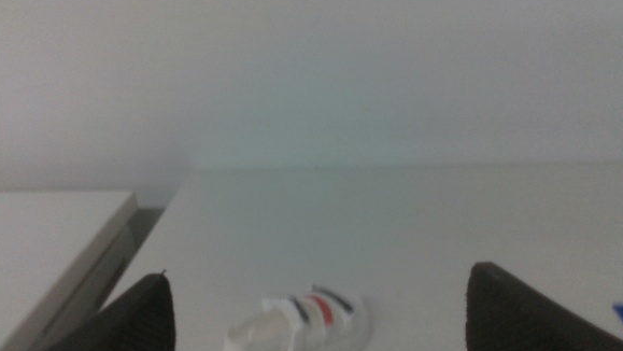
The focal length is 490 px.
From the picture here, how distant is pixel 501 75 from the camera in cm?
61.6

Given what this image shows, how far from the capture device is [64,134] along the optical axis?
666 millimetres

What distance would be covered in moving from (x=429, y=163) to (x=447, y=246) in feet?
0.645

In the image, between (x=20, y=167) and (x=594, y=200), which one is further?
(x=20, y=167)

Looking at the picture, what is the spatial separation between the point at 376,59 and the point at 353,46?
0.107ft

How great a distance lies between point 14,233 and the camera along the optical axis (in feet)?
1.822

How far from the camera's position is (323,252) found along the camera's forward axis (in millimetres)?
491

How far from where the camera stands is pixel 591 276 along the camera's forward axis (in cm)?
46.6

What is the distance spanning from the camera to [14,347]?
397 millimetres

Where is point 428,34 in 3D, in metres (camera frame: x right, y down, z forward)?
(0.142, -0.170, 0.594)

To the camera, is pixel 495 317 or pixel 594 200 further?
pixel 594 200

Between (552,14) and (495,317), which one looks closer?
(495,317)

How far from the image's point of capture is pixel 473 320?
0.376 feet

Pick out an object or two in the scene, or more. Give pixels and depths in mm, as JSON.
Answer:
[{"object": "shoe", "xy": [299, 328], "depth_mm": 333}]

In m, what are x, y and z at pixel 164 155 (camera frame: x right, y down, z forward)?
(-0.205, -0.028, 0.675)

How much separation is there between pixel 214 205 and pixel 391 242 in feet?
0.727

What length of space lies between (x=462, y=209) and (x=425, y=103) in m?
0.149

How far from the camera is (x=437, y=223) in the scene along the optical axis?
0.538m
